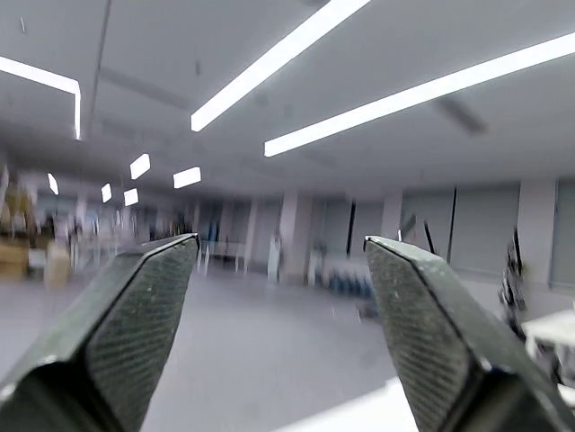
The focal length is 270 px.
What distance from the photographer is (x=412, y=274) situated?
0.215 ft

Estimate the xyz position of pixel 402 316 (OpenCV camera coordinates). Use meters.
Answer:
(0.029, 0.022, 0.070)

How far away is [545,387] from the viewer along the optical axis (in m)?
0.04

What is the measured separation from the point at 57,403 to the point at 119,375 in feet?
0.04

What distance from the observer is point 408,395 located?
66 millimetres

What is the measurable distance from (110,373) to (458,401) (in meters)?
0.07

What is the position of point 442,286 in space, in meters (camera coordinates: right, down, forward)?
(0.034, 0.012, 0.060)

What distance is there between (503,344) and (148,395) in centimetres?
7.7

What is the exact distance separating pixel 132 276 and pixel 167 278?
14 millimetres

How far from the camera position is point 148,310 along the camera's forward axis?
0.07 meters

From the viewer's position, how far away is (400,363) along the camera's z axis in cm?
7.0

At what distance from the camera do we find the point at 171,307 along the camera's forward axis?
0.253 feet

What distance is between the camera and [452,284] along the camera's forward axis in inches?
2.38

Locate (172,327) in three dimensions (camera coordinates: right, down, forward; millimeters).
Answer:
(-33, 28, 78)

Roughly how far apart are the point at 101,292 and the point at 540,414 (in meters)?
0.08

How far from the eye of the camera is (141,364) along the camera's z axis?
0.208 ft

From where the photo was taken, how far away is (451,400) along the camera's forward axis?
52mm

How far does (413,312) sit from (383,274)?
1.7 cm
